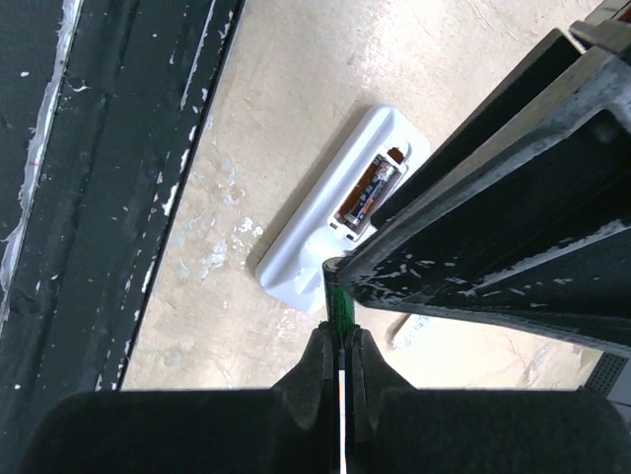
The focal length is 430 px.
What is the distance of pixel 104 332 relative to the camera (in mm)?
244

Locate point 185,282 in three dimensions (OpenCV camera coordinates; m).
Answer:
(-0.074, 0.027, 0.254)

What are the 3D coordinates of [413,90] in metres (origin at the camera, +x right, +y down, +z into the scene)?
(0.061, -0.091, 0.264)

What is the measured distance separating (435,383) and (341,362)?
29.1 centimetres

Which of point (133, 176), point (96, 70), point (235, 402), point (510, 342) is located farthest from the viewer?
point (510, 342)

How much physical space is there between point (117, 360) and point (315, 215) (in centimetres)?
14.1

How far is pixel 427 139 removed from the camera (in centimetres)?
27.8

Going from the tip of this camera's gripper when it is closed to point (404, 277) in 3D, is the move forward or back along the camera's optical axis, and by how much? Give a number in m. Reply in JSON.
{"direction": "back", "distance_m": 0.040}

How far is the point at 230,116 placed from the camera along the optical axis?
0.765ft

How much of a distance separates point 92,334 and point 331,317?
0.173 meters

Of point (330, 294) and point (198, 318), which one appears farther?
point (198, 318)

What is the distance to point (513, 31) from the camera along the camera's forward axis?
0.275 metres

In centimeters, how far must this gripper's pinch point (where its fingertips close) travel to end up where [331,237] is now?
10.9

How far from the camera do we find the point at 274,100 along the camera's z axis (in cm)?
23.8

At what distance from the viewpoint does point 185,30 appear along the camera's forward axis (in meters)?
0.211

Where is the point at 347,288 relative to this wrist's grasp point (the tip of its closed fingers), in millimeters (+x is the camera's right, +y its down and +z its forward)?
(-1, -14, -30)

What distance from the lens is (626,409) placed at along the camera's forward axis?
44.8 centimetres

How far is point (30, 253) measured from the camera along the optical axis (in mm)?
217

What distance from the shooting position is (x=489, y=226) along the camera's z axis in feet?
0.299

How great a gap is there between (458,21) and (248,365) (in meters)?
0.258

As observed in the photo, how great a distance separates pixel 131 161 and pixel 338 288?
0.149m

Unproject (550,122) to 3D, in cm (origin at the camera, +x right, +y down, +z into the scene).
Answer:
(3.9, -1.9, 6.8)

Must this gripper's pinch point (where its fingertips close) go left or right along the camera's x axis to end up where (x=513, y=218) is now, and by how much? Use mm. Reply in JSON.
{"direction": "right", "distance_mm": 32}

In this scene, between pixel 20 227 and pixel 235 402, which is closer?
pixel 235 402

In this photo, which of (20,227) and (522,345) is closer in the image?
(20,227)

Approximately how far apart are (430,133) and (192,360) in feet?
0.689

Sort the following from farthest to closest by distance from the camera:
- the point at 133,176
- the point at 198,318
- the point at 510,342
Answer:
1. the point at 510,342
2. the point at 198,318
3. the point at 133,176
